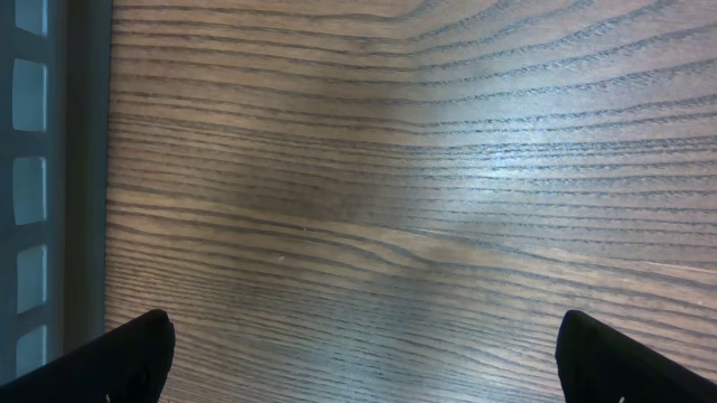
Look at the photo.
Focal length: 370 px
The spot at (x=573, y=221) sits 0.17 m from the camera.
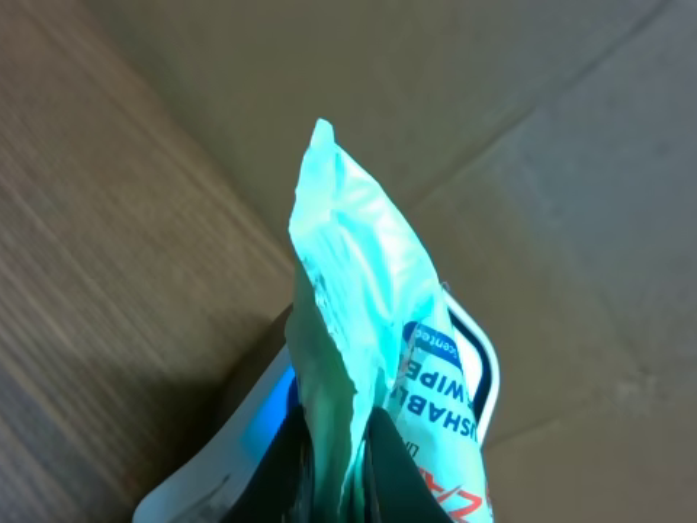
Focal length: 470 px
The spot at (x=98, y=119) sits 0.24 m from the camera.
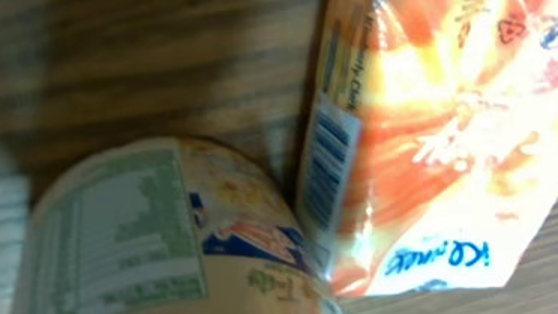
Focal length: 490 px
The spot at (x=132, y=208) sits 0.09 m from the camera.
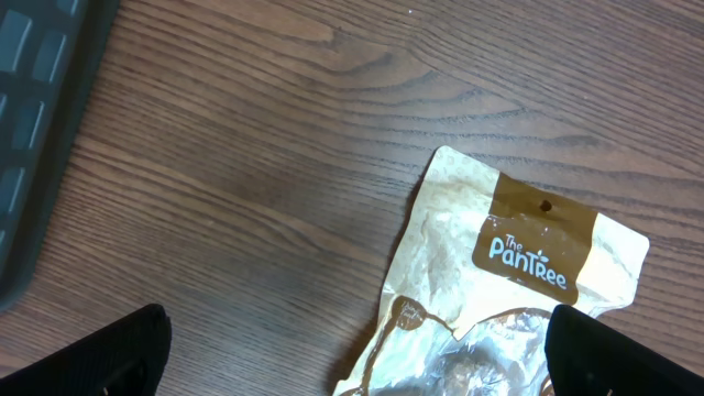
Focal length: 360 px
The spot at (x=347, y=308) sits 0.24 m from the camera.
